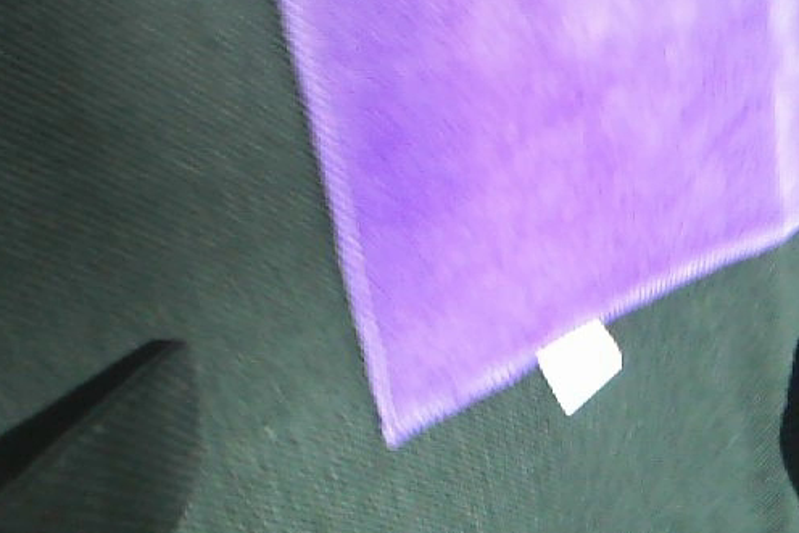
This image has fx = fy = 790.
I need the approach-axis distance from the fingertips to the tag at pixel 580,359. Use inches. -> 4.4 inches forward.
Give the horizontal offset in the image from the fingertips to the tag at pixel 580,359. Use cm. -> I'd say 2.9 centimetres to the right.
